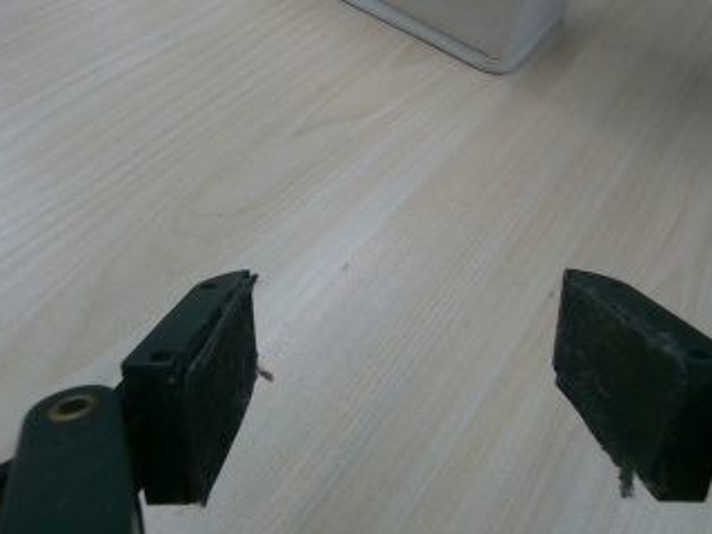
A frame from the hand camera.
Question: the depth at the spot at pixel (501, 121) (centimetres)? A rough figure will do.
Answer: 28

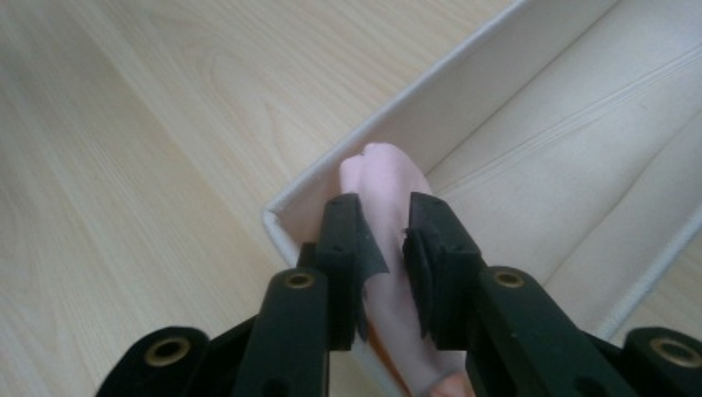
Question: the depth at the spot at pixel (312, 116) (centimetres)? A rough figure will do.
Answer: 26

